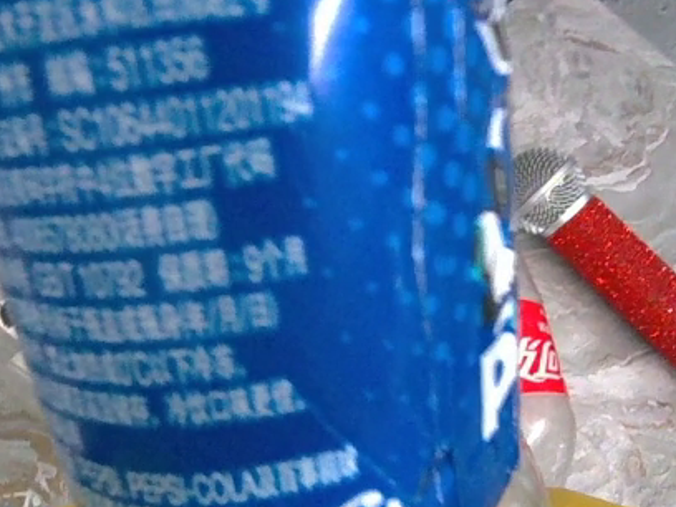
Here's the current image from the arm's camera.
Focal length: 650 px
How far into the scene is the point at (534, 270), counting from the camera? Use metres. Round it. around 0.39 metres
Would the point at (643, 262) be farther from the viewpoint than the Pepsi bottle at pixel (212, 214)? yes
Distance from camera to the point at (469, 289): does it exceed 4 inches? no
